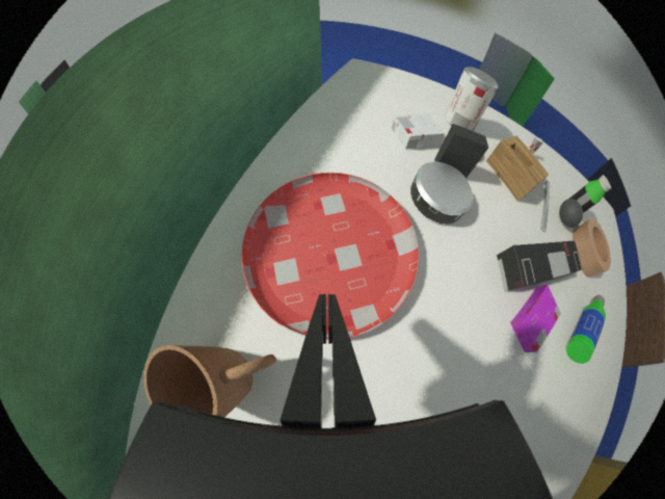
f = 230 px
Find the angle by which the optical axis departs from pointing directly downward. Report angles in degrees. 20
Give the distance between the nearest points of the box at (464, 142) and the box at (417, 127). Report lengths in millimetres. 29
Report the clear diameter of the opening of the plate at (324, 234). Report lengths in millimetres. 197
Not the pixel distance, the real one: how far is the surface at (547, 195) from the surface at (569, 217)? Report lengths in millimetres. 66
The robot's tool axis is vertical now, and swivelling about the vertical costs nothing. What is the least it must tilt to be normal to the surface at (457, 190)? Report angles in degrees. 0
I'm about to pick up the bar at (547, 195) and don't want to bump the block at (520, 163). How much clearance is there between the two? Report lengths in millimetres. 36
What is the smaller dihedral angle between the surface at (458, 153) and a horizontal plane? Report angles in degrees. 90
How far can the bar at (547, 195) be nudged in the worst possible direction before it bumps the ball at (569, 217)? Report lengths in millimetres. 30
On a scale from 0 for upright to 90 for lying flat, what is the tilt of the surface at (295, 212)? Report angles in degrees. 90
